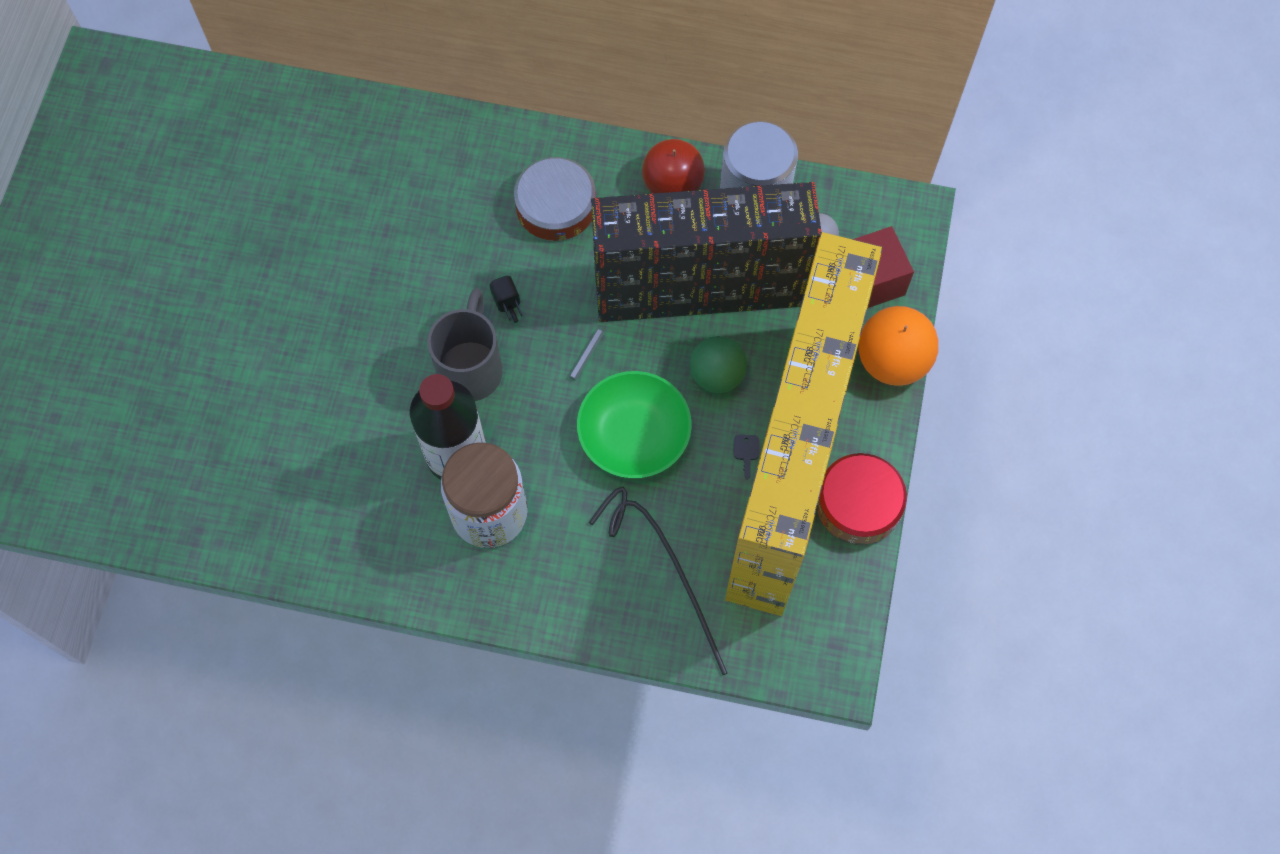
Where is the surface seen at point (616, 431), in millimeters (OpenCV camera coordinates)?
(-23, 4, 1561)

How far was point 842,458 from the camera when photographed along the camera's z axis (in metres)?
1.521

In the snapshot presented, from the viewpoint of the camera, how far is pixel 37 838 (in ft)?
6.696

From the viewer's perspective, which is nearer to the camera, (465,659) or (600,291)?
(600,291)

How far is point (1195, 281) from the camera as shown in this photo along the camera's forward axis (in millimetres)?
2333

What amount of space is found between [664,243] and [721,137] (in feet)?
2.307

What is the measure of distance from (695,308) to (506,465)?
285mm

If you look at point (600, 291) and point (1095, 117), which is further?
point (1095, 117)

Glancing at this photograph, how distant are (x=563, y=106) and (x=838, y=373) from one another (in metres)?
0.911

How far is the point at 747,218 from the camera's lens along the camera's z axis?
147.3 cm

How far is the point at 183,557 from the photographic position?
4.977 feet

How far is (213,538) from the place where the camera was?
1.524 m

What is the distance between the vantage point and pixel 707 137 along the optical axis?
2.132 meters

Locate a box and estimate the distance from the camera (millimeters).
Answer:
(704, 250), 1475 millimeters

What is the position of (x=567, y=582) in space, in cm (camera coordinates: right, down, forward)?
(-7.0, 15.0, 151.0)

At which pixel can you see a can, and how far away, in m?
(861, 498), 1.504 m

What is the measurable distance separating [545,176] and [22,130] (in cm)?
56.5

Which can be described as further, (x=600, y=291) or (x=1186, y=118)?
(x=1186, y=118)

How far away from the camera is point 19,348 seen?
5.231 feet
